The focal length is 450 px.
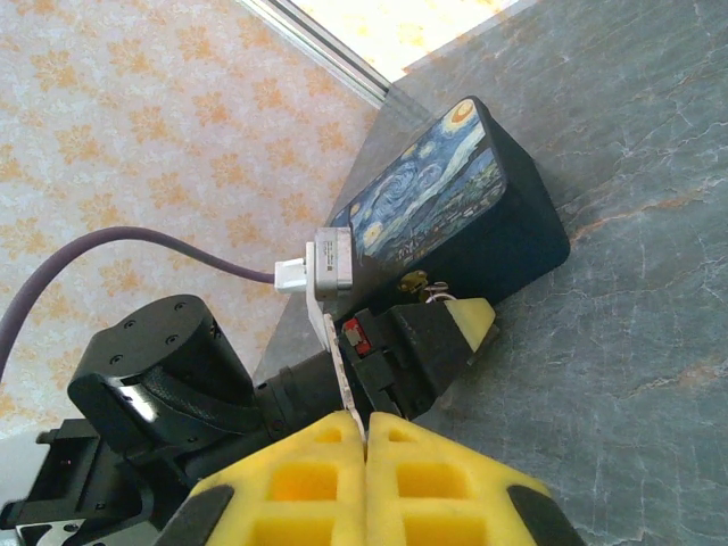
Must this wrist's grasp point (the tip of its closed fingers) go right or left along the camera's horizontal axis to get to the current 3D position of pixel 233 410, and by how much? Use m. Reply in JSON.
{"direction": "left", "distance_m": 0.066}

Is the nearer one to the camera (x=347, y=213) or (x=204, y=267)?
(x=347, y=213)

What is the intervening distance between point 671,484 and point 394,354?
139mm

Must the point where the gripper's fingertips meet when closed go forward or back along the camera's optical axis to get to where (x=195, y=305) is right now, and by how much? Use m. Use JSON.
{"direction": "forward", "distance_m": 0.126}

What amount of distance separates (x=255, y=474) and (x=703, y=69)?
335mm

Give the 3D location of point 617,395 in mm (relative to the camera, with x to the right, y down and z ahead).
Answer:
(127, 64, 225)

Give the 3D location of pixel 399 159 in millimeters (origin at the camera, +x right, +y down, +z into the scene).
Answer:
(26, -91, 371)

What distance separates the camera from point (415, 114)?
591mm

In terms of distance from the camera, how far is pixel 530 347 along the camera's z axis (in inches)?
11.05

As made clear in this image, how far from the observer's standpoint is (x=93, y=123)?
0.608 m

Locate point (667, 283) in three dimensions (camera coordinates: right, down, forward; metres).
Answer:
(0.155, 0.008, 0.229)

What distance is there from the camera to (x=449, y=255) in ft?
0.912

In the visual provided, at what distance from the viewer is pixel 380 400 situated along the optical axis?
23.2 centimetres

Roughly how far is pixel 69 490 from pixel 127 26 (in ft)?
2.058

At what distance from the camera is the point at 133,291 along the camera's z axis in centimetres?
64.5

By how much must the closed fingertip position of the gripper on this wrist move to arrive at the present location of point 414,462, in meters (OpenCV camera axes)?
(0.007, -0.004, -0.022)

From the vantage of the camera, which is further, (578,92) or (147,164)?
(147,164)

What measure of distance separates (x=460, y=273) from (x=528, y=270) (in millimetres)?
46

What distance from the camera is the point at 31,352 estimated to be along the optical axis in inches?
23.35

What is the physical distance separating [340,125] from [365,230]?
0.472 meters

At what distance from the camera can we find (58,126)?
1.935ft

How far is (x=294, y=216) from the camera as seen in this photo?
748 mm

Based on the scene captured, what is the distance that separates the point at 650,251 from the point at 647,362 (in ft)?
0.208

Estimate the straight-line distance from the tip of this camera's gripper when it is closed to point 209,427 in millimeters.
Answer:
139

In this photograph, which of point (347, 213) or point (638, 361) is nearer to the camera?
point (638, 361)

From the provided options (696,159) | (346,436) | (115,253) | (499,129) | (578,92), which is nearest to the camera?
(346,436)

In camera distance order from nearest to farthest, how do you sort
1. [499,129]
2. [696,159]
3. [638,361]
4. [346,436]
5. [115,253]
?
[346,436], [638,361], [696,159], [499,129], [115,253]
